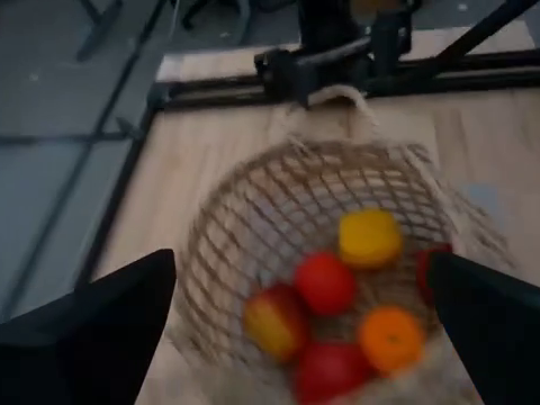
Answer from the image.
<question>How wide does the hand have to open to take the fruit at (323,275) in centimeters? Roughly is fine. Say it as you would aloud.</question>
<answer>Six centimetres.</answer>
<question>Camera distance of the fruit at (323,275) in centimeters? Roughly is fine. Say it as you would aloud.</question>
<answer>Forty-two centimetres.</answer>
